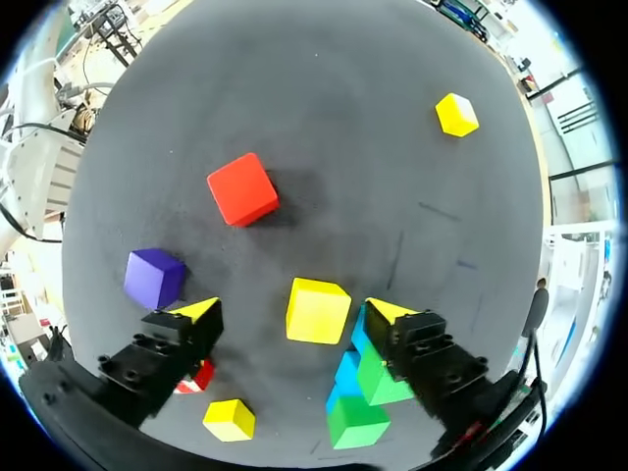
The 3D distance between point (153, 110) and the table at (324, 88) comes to 15.0 centimeters.
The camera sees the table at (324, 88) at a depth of 13.8 centimeters.
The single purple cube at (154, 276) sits 9.6 centimeters from the camera.
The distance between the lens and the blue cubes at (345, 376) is 11.8 centimeters.
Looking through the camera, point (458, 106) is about 11.7 centimeters away.
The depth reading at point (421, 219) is 14.0 centimeters.
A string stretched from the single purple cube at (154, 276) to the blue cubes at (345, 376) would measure 14.2 centimeters.
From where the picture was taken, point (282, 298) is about 13.1 centimeters away.
